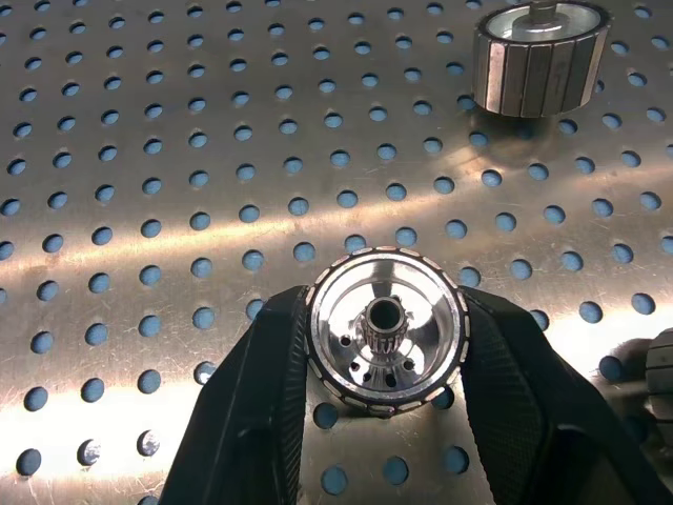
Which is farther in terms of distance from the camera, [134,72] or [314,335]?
[134,72]

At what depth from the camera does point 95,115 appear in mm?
171

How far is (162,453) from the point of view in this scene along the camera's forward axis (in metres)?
0.115

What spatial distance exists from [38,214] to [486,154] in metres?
0.165

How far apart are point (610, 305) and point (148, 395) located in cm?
14.4

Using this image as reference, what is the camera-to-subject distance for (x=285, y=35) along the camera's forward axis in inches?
7.27

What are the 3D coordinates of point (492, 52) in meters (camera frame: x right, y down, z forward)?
(0.055, -0.067, 0.139)

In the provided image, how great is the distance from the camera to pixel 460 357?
0.086 m

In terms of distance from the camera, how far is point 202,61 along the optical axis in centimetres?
18.0

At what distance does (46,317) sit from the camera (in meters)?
0.133

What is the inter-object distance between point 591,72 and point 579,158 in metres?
0.030

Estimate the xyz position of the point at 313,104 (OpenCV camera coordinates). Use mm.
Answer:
(-6, -59, 167)

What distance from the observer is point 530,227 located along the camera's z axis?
141 millimetres

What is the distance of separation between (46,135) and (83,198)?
40 mm

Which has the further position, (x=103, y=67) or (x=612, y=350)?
(x=103, y=67)

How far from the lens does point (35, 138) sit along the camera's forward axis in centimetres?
16.7

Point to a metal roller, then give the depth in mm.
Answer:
[385,315], 91 mm

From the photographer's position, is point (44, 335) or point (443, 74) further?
point (443, 74)
